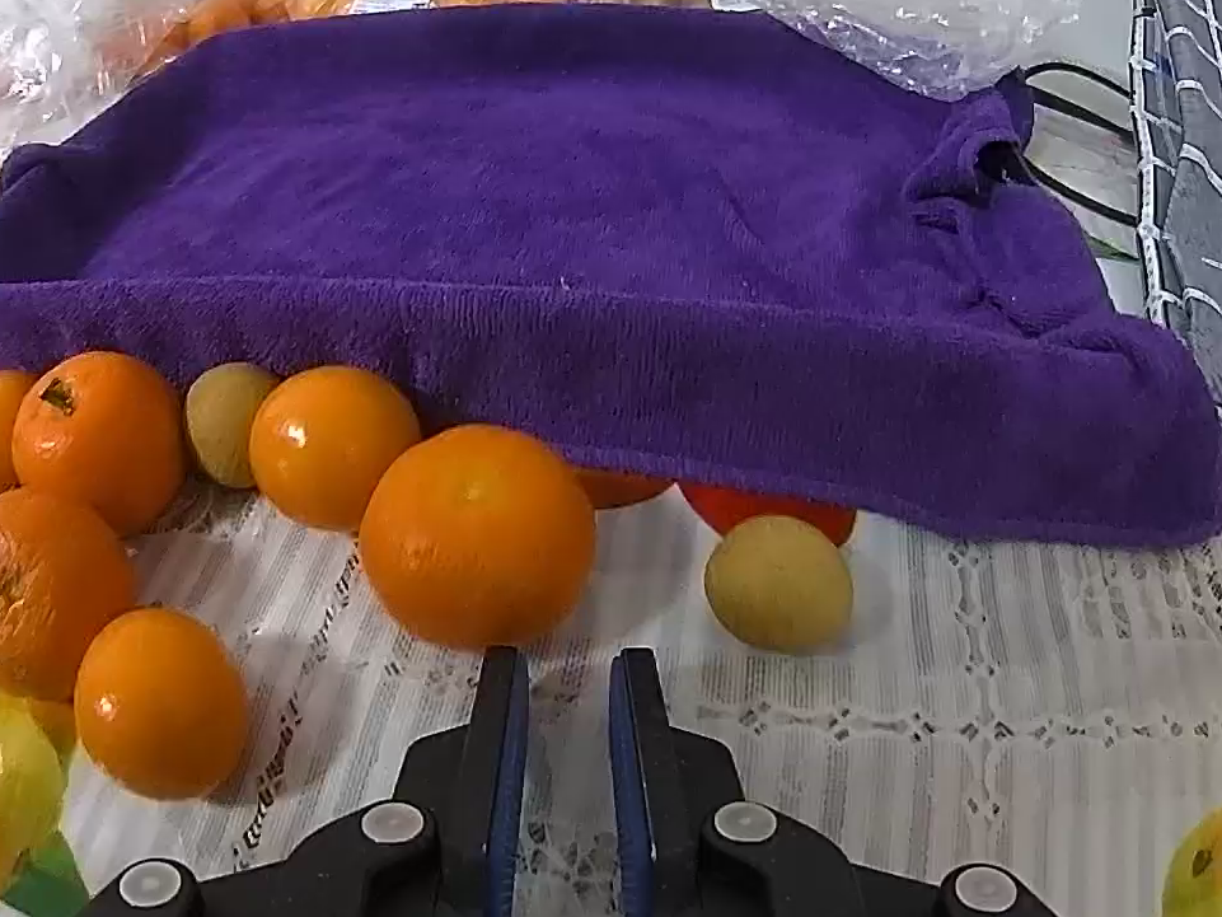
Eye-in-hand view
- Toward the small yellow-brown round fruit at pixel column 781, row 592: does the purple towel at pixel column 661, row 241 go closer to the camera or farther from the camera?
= closer
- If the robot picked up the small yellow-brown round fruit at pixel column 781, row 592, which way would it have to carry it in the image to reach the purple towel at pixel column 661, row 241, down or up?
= up
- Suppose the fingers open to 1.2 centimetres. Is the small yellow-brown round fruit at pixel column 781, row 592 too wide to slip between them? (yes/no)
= yes
